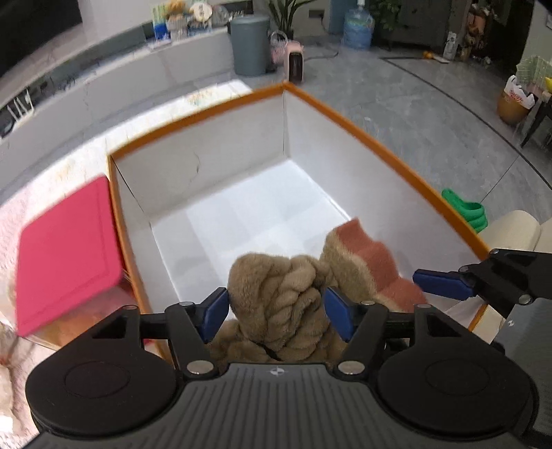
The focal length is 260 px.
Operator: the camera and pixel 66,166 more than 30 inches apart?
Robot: No.
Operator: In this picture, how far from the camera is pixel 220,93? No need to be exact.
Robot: ~18 inches.
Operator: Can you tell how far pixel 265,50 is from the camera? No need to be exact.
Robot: ~50 inches.
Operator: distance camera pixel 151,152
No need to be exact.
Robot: ~9 inches.
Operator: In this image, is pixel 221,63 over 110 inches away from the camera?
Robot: No.
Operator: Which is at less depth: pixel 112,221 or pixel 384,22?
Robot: Pixel 112,221.
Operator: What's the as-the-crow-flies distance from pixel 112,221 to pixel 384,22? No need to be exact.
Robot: ~100 inches.
